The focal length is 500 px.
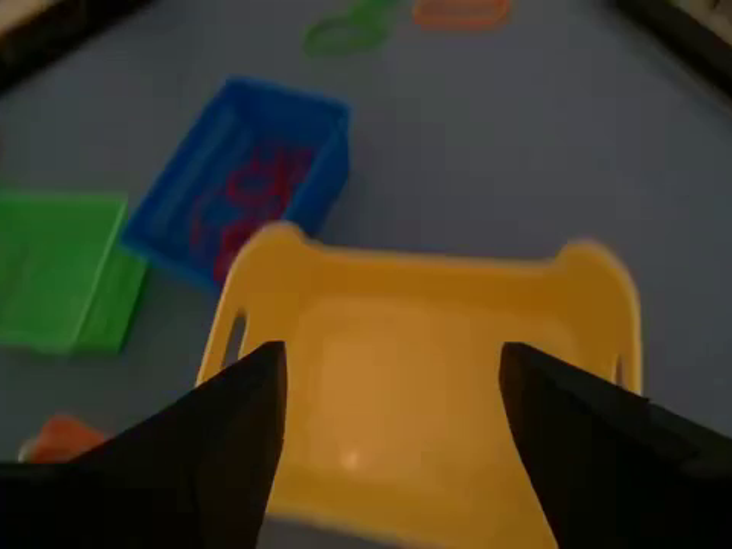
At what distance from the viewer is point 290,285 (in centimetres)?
30.7

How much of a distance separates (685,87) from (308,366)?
317mm

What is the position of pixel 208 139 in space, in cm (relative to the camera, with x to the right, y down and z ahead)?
(-11.8, -10.1, 36.5)

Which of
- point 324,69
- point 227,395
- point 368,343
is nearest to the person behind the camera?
point 227,395

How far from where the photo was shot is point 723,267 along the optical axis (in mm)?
290

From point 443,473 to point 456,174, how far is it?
0.661 ft

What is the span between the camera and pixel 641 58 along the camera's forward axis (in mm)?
357

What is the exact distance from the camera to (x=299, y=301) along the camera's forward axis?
0.320 m

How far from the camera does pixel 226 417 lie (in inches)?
2.72

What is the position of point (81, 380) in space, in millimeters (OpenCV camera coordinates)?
(-216, 80, 366)

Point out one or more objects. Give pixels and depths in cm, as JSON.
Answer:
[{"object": "yellow basket", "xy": [424, 382], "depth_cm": 30.3}]

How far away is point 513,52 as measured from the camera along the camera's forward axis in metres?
0.387

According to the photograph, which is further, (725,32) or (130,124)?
(130,124)

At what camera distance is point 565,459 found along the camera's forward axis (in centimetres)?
8.1

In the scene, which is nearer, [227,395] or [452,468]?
[227,395]

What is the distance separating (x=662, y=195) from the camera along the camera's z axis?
1.033 ft

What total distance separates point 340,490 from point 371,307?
0.113m

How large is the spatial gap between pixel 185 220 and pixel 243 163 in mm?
66
